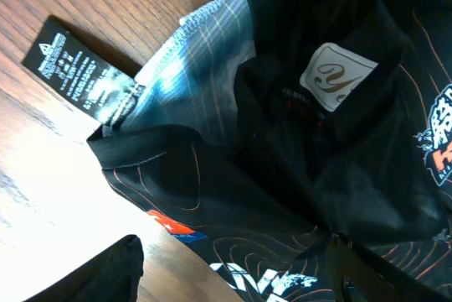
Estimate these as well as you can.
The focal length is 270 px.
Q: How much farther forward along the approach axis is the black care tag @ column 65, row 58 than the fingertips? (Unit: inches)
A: 2.9
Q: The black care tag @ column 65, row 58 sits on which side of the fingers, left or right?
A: left
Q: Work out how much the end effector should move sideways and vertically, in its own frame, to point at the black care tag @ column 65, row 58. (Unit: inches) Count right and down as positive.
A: -3.4, -2.1
